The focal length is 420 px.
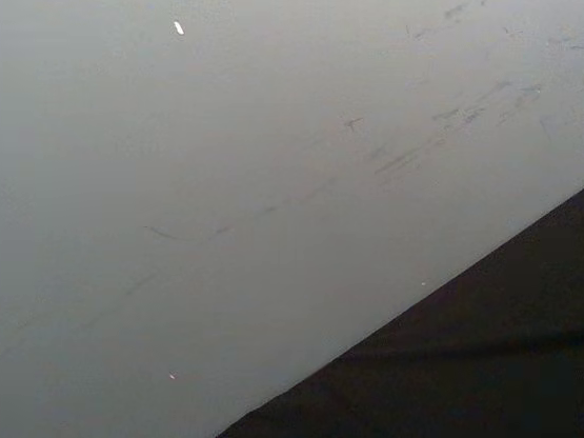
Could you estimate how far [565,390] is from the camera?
305 millimetres

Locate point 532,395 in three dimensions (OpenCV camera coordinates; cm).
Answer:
(18.5, 13.5, 31.4)

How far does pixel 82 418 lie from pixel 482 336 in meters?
0.402

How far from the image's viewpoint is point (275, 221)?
41.1 cm

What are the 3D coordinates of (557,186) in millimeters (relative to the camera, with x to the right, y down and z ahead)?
(332, -40, 504)

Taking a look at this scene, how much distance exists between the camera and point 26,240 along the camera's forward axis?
36.6 cm

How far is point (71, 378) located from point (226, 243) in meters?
0.198

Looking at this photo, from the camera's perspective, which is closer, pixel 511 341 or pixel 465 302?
pixel 511 341

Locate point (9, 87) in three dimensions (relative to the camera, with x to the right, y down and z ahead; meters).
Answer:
(-0.226, -0.105, 0.333)

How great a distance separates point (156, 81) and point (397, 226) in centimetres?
28.0

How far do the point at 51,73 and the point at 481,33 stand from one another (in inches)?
16.27

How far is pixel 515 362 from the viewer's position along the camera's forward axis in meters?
0.348

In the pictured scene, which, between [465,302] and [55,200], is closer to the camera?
[55,200]

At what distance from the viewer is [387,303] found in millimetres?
476

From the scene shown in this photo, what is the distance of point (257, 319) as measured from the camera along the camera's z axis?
0.437 metres

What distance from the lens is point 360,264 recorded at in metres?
0.450

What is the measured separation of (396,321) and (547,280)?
0.538ft

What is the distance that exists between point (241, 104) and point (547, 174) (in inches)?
15.00

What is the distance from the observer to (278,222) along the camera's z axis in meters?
0.413

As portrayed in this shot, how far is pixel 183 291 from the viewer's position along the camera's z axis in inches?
16.11

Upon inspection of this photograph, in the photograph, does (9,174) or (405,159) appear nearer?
(9,174)
